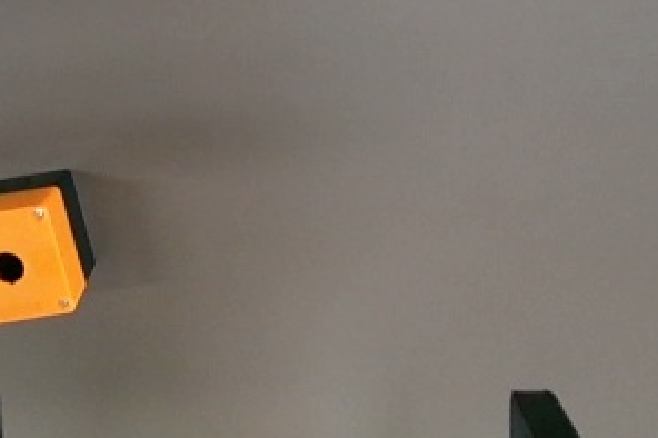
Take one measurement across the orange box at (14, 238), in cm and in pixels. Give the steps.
Physical span ~ 9.4 cm
Endpoints: (5, 181), (29, 319)
Apparent span = sqrt((29 - 5)**2 + (319 - 181)**2) = 140 px
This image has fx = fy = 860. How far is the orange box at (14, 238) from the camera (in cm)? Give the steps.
Depth = focal length * physical span / apparent span = 860 * 9.4 / 140 = 57.7 cm
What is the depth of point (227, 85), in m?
0.58
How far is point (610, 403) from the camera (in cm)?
66.0
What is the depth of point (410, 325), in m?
0.64
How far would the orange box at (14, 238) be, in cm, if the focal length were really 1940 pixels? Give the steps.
Depth = focal length * physical span / apparent span = 1940 * 9.4 / 140 = 130.3 cm
